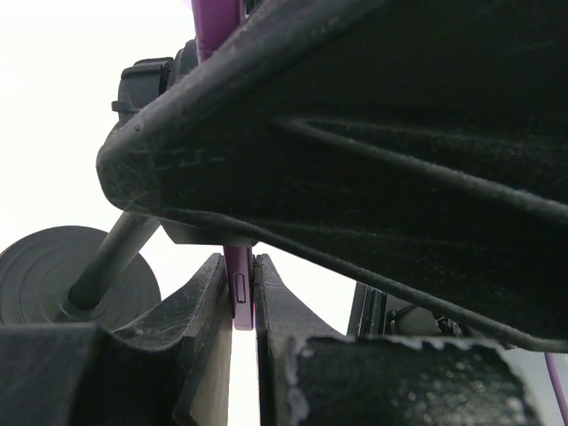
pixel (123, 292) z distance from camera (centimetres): 25.9
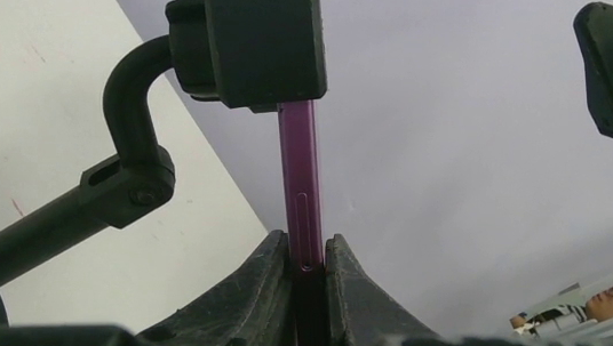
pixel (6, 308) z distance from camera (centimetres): 26.5
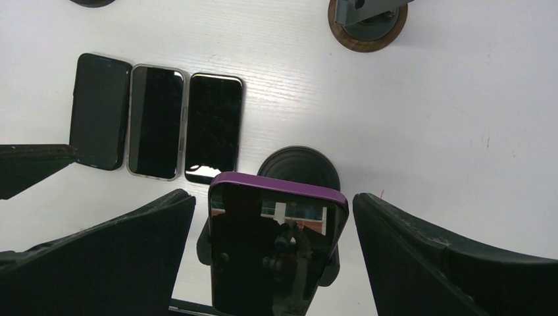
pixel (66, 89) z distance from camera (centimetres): 39.0
